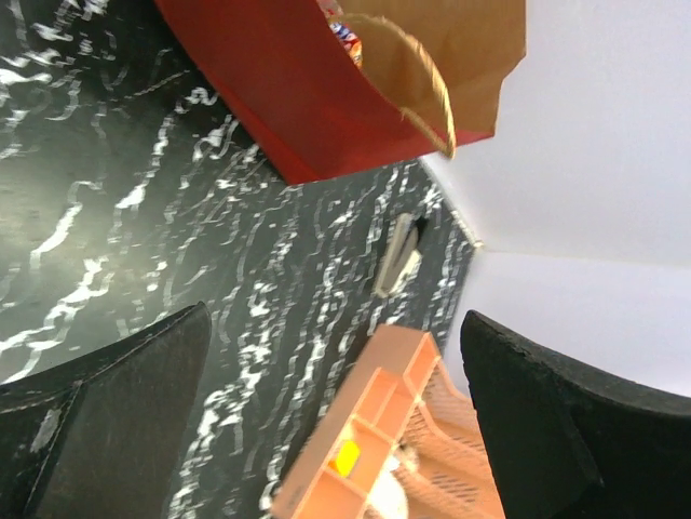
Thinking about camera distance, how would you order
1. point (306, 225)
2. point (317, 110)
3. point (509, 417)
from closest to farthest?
point (509, 417) → point (317, 110) → point (306, 225)

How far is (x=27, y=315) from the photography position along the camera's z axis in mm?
323

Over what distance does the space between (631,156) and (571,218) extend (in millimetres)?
199

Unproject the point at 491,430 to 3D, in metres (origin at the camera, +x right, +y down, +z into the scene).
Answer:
(0.043, 0.047, 0.117)

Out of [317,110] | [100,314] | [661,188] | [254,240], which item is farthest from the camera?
[661,188]

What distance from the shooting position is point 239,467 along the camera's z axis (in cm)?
50.0

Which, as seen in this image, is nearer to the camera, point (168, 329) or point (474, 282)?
point (168, 329)

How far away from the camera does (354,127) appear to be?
32.3 cm

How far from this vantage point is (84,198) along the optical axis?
348mm

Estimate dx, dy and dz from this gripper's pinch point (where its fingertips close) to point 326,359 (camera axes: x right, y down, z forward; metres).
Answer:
(-0.014, 0.120, 0.460)

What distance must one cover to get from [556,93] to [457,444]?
1.870ft

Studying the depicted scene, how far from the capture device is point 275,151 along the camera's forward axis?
466 millimetres

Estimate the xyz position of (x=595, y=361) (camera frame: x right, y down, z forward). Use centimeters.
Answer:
(49.0, 18.8, 79.7)

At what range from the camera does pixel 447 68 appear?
0.42m

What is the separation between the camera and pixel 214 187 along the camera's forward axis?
17.46 inches

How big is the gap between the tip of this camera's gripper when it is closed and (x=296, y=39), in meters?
0.19

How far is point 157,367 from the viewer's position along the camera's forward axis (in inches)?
4.22

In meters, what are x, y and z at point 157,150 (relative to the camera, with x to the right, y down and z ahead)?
(-0.168, -0.104, 0.392)

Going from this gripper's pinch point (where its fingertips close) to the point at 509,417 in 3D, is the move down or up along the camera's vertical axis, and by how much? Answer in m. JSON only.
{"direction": "down", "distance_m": 0.020}

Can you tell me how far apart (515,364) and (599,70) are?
1.910 feet

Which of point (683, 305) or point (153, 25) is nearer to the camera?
point (153, 25)

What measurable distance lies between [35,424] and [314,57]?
0.840ft

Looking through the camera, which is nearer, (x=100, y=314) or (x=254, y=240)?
(x=100, y=314)

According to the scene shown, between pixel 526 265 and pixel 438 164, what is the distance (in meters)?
0.36

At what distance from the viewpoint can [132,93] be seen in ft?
1.22

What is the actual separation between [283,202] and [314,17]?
30.1 cm

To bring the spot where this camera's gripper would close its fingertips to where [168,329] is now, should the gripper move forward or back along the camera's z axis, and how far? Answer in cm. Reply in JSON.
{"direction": "back", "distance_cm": 3.1}
